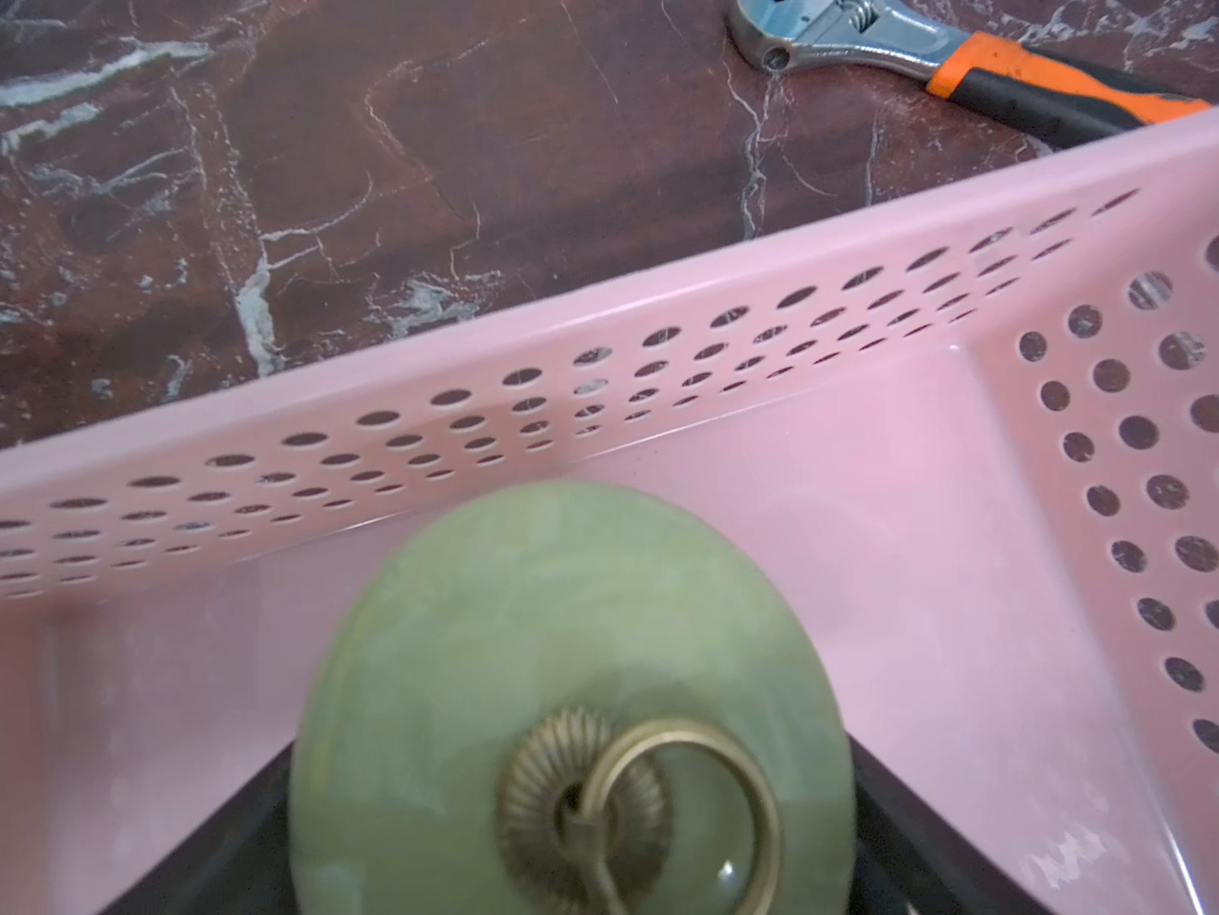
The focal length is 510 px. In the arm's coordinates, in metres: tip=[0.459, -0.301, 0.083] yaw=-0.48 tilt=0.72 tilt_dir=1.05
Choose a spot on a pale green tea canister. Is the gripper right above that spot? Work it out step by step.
Pale green tea canister: at (551, 633)
Spot straight below the gripper: (570, 744)
Error right in the picture ≈ -0.003 m
Error up in the picture ≈ 0.021 m
Picture right, in the arm's axes = (cos(yaw), sin(yaw)) = (cos(-0.48), sin(-0.48)) = (0.887, -0.462)
Picture up, in the arm's axes = (-sin(yaw), cos(yaw)) = (0.462, 0.887)
Move = error right · picture right + error up · picture up = -0.003 · (0.887, -0.462) + 0.021 · (0.462, 0.887) = (0.007, 0.020) m
New position = tip + move = (0.459, -0.301) + (0.007, 0.020) = (0.466, -0.281) m
Distance to move = √(0.007² + 0.020²) = 0.021 m
Lined up (within 0.02 m)? 0.021 ≥ 0.02, so no
